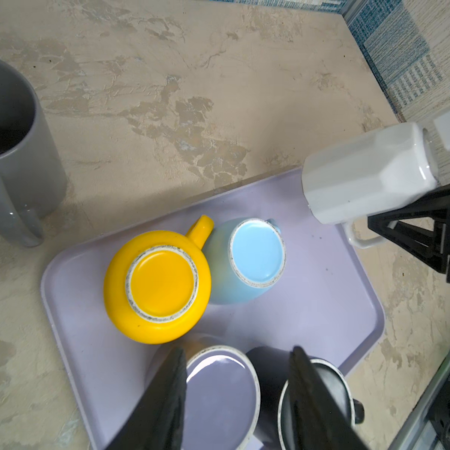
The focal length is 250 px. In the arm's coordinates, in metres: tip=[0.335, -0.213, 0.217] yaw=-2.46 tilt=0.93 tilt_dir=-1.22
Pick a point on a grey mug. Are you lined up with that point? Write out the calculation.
Grey mug: pixel (44, 163)
Where the gripper would land if lowered straight down: (166, 342)
Offset right in the image ~ -0.117 m
Offset up in the image ~ 0.124 m
Image right, in the arm's axes = (cos(yaw), sin(yaw)) = (cos(-2.46), sin(-2.46)) = (-0.777, -0.630)
Image up, in the arm's axes = (-sin(yaw), cos(yaw)) = (0.630, -0.777)
Move = offset right * image right + offset up * image up = -0.117 * (-0.777, -0.630) + 0.124 * (0.630, -0.777) = (0.169, -0.023) m
Goal = tip + move = (0.335, -0.213) + (0.169, -0.023) = (0.504, -0.236) m
Distance to move = sqrt(0.169**2 + (-0.023)**2) = 0.171 m
Lined up (within 0.02 m)? 0.171 >= 0.02, so no
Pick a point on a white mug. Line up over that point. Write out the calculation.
White mug: pixel (363, 179)
Where the gripper would land if lowered straight down: (166, 342)
Offset right in the image ~ 0.148 m
Offset up in the image ~ 0.135 m
Image right, in the arm's axes = (cos(yaw), sin(yaw)) = (cos(-2.46), sin(-2.46)) = (-0.777, -0.630)
Image up, in the arm's axes = (-sin(yaw), cos(yaw)) = (0.630, -0.777)
Move = offset right * image right + offset up * image up = 0.148 * (-0.777, -0.630) + 0.135 * (0.630, -0.777) = (-0.030, -0.198) m
Goal = tip + move = (0.335, -0.213) + (-0.030, -0.198) = (0.305, -0.411) m
Distance to move = sqrt((-0.030)**2 + (-0.198)**2) = 0.200 m
Lined up before the move (within 0.02 m)? 0.200 >= 0.02, so no
